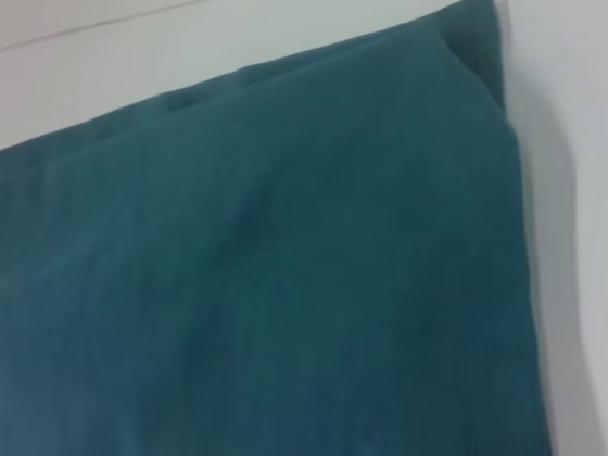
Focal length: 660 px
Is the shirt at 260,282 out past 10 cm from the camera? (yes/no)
Yes.
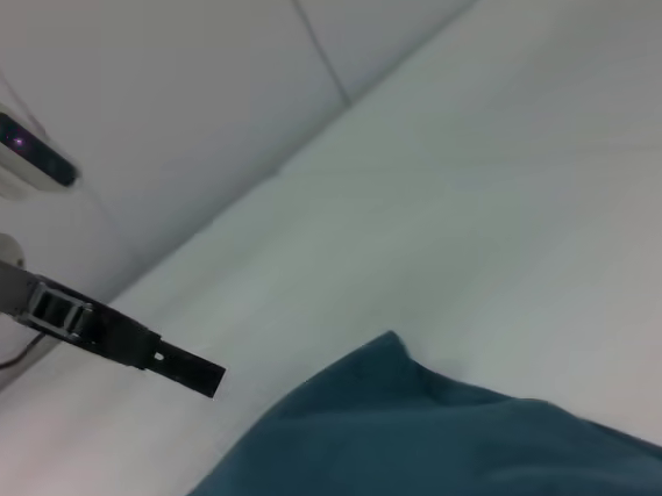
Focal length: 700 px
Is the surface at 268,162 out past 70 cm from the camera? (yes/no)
Yes.
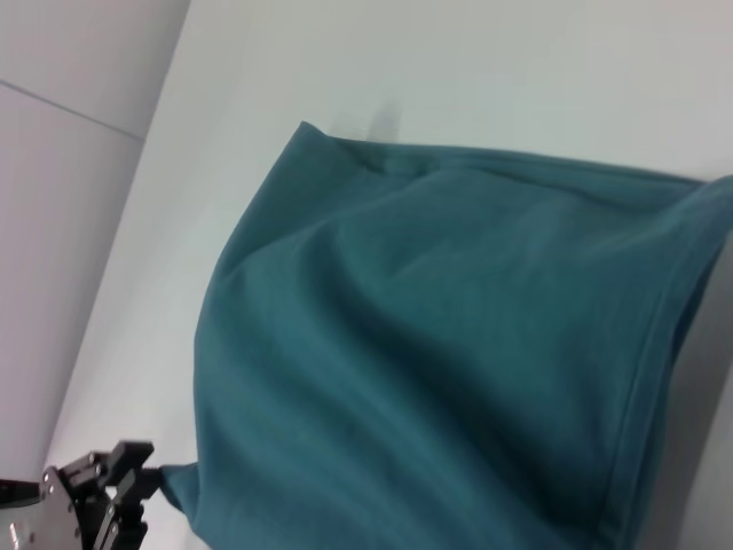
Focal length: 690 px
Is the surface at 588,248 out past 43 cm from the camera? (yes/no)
No.
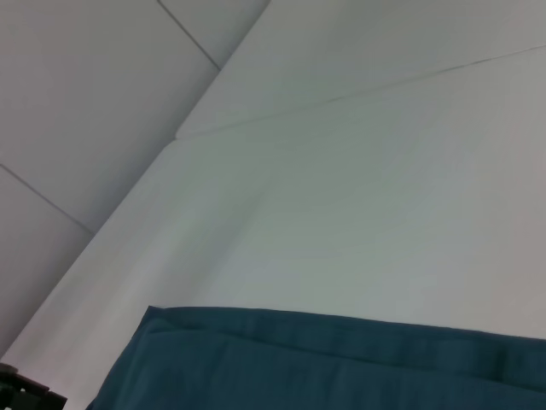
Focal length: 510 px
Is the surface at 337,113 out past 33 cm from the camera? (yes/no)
Yes.
